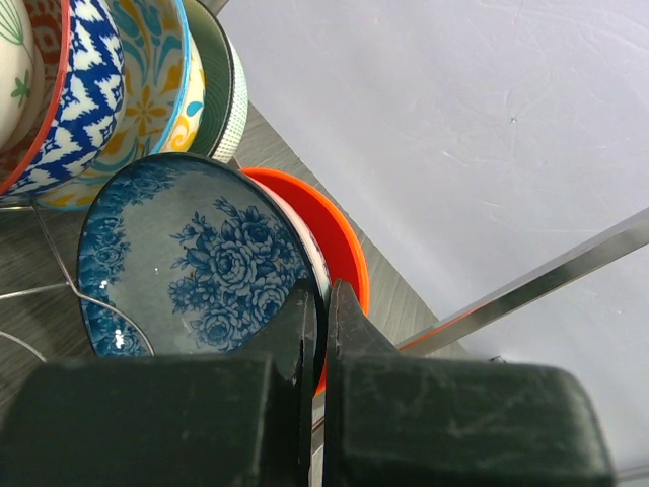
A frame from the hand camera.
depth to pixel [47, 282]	20.7 cm
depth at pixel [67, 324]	20.4 cm
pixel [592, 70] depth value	41.9 cm
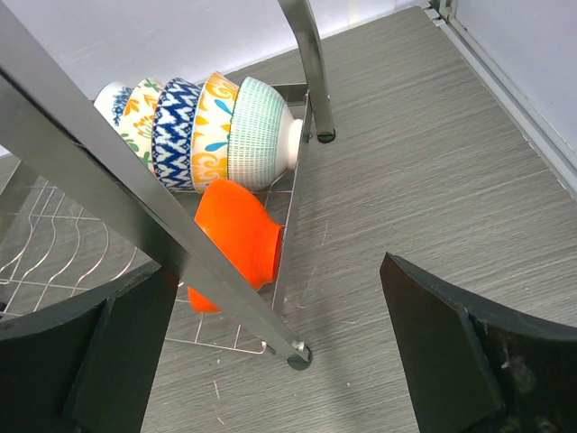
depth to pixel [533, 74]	42.4 cm
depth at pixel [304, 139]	35.9 cm
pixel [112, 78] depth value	53.7 cm
